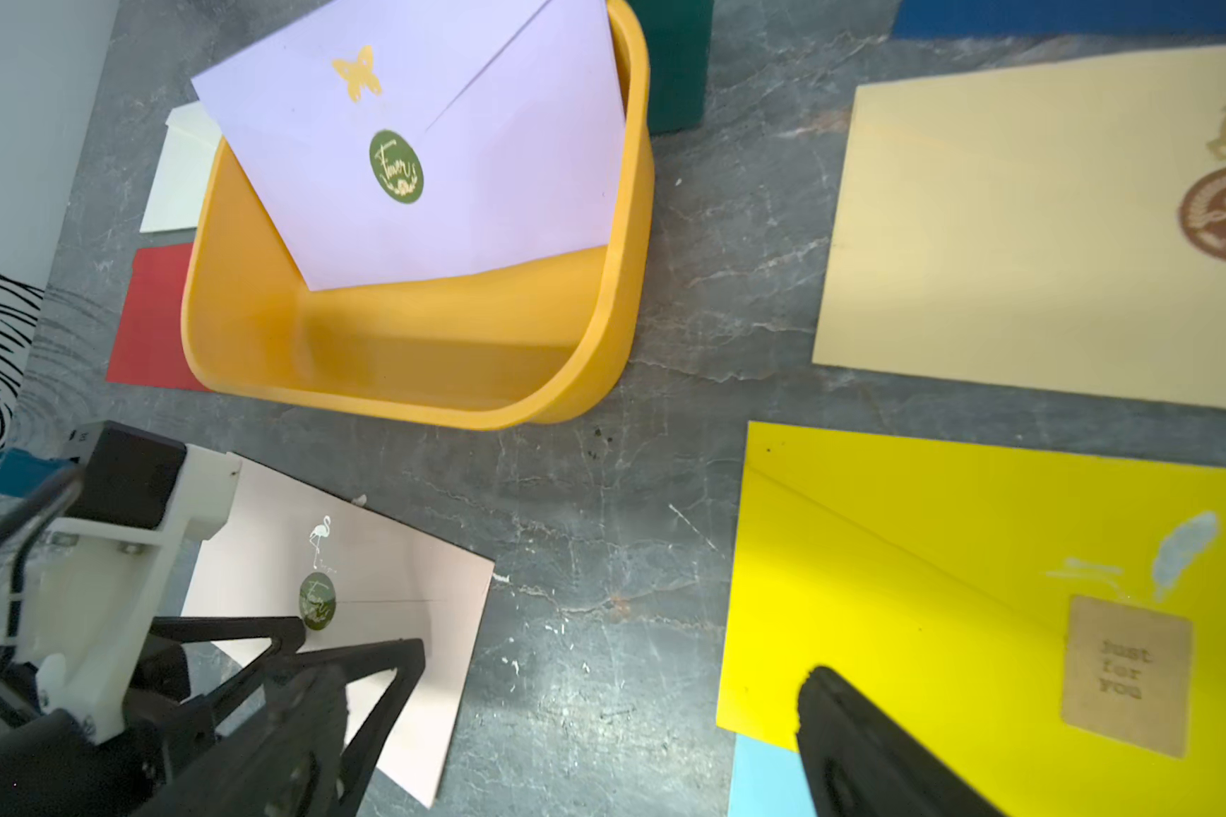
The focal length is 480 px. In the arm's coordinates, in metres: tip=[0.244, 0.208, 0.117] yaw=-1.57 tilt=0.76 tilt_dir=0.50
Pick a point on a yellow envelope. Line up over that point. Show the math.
Yellow envelope: at (968, 586)
Spot straight below the gripper: (683, 603)
Gap right in the picture ≈ 0.095 m
Gap up in the picture ≈ 0.012 m
Picture right, in the arm's axes = (cos(yaw), sin(yaw)) = (cos(-1.57), sin(-1.57)) = (0.001, -1.000)
Picture up, in the arm's axes = (-sin(yaw), cos(yaw)) = (1.000, 0.001)
Move = gap right × picture right + gap up × picture up = 0.095 × (0.001, -1.000) + 0.012 × (1.000, 0.001) = (0.012, -0.095) m
Target = tip + move = (0.244, 0.208) + (0.012, -0.095) = (0.256, 0.113) m
Length of the move = √(0.012² + (-0.095)²) = 0.096 m
Lined up before the move (within 0.02 m)? 0.096 ≥ 0.02, so no
